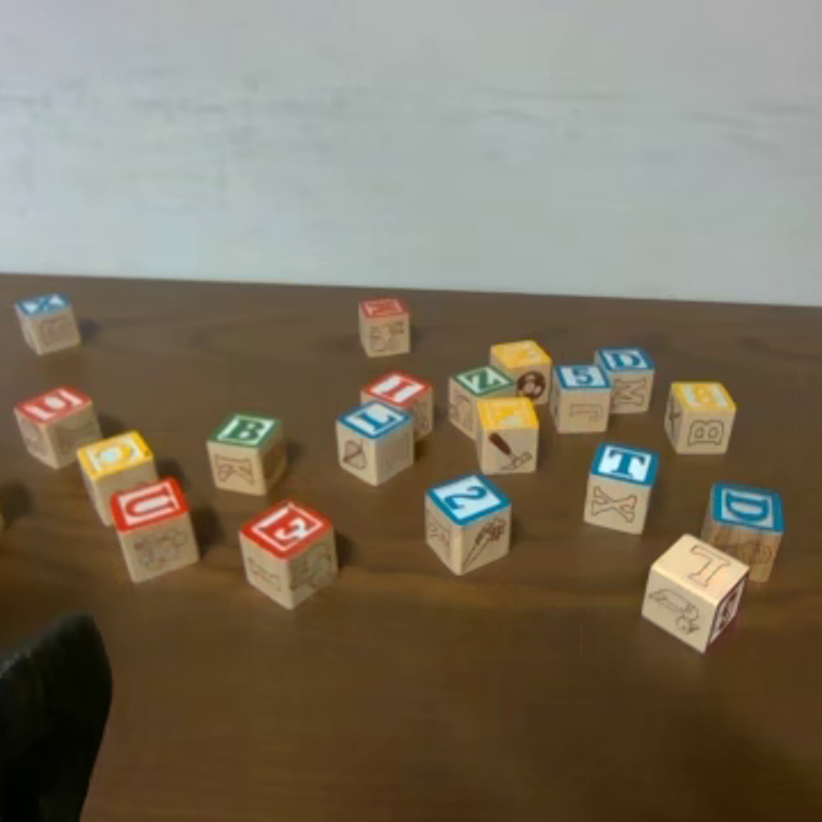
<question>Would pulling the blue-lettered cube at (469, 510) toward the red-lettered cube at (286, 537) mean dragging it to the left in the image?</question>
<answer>Yes.</answer>
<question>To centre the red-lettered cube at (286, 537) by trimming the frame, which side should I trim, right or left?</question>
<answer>Right.</answer>
